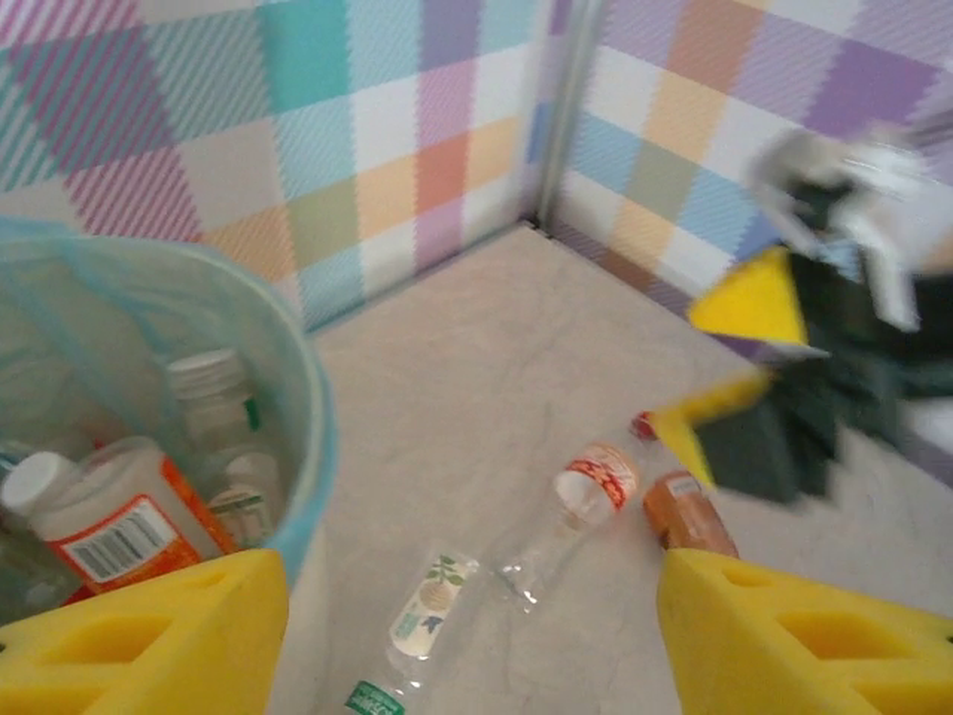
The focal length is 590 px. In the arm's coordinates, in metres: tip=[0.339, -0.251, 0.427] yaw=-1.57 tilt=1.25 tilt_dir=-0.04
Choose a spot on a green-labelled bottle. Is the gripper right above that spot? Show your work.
Green-labelled bottle: pixel (425, 604)
Where the gripper would land: below the picture
Offset right in the picture ~ 0.002 m
Offset up in the picture ~ 0.138 m
Picture right, in the arm's axes = (cos(yaw), sin(yaw)) = (cos(-1.57), sin(-1.57)) = (0.001, -1.000)
Picture up, in the arm's axes = (-sin(yaw), cos(yaw)) = (1.000, 0.001)
Move = offset right * picture right + offset up * picture up = 0.002 * (0.001, -1.000) + 0.138 * (1.000, 0.001) = (0.138, -0.002) m
Goal = tip + move = (0.339, -0.251) + (0.138, -0.002) = (0.477, -0.253) m
Length of the move = sqrt(0.138**2 + (-0.002)**2) = 0.138 m
Lined up (within 0.02 m)? 0.138 >= 0.02, so no
